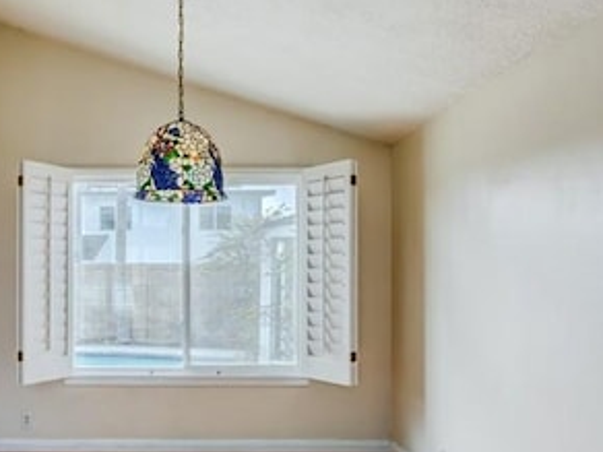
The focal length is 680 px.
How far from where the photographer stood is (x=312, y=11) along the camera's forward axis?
3377mm

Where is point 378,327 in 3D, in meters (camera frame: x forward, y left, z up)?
(5.21, -0.56, -0.76)

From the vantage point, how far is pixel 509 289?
3422 mm

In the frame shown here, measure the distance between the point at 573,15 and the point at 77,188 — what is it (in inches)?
136

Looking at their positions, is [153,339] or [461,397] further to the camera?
[153,339]

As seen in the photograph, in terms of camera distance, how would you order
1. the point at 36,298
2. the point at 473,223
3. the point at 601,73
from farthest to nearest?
the point at 36,298 > the point at 473,223 > the point at 601,73

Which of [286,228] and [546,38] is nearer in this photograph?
[546,38]

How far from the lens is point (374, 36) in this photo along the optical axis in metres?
3.50

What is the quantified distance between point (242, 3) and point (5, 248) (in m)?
2.63

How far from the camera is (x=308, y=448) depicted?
199 inches

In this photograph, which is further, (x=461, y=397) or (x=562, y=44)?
(x=461, y=397)

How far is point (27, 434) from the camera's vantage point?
4757mm

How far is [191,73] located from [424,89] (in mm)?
1662

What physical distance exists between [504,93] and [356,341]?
1945 millimetres

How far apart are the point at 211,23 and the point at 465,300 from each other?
6.80 feet

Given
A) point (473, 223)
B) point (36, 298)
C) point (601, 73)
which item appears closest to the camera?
point (601, 73)

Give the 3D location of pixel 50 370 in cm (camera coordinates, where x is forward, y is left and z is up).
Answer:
(460, 178, -102)

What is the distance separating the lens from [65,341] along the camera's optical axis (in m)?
4.73

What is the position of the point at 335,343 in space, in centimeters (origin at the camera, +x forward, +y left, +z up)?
(480, -22, -82)

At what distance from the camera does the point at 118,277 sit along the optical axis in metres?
4.98

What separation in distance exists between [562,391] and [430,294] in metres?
1.57

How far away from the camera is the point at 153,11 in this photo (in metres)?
3.89

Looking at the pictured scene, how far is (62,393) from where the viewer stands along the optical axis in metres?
4.81
